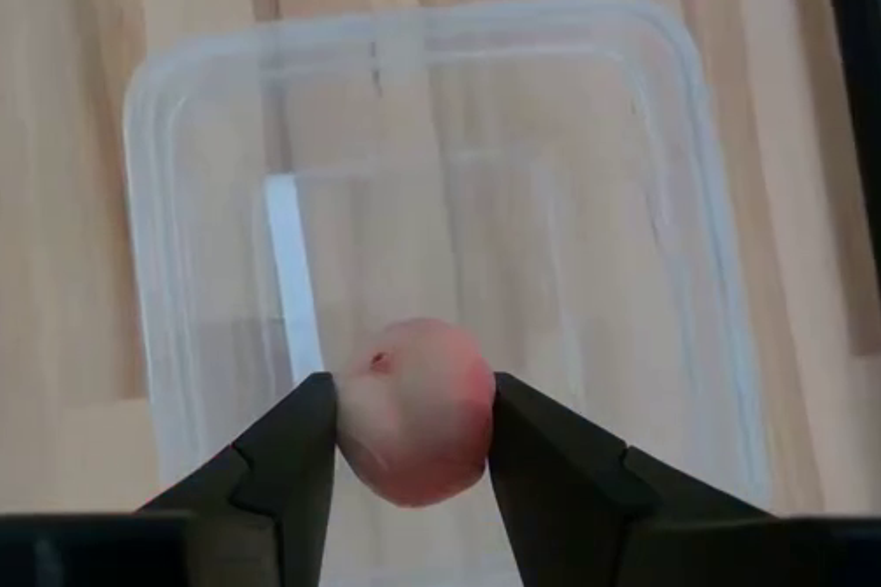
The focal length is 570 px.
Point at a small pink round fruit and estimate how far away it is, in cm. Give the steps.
Position in the image: (417, 430)
Opposite edges: (415, 319), (415, 507)
Size in the image = 507 − 319 = 188 px
Real size ≈ 3.4 cm
Distance from the camera = focal length × real size ÷ size in the image = 570 × 3.4 ÷ 188 = 10.3 cm
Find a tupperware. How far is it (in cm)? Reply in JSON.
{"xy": [162, 242], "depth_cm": 22.6}
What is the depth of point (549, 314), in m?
0.234
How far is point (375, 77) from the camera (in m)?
0.238
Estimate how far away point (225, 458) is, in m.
0.070
